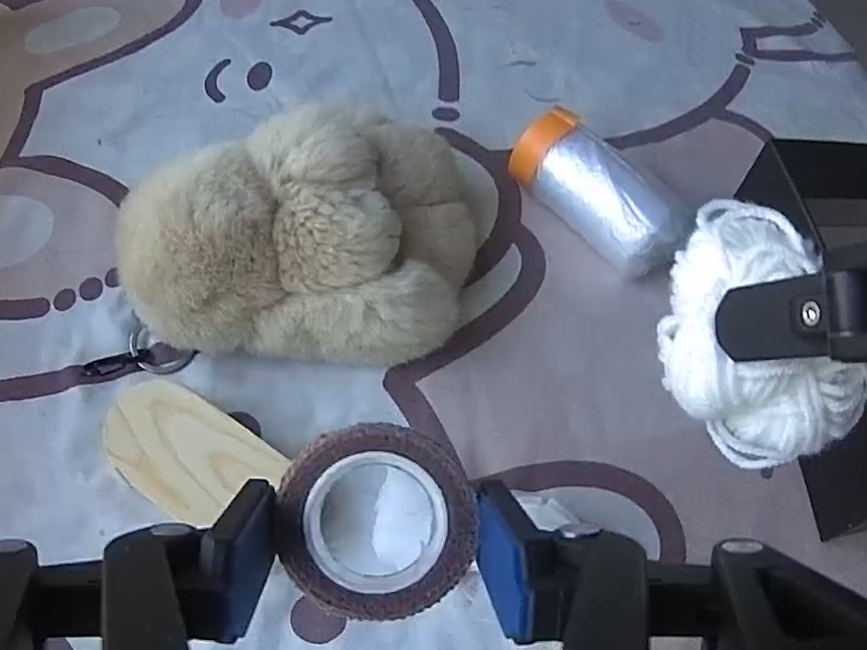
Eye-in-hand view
If someone said the beige plush toy is nearer the camera than the tape roll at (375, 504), would they be right or wrong?
wrong
With a gradient filter shading the upper part of the frame, which of the tape roll or the beige plush toy receives heavier shading?
the beige plush toy
If someone wrongly assumed the tape roll and the beige plush toy were equally far from the camera, would they overestimate or underestimate how big the beige plush toy is compared with the tape roll?
underestimate
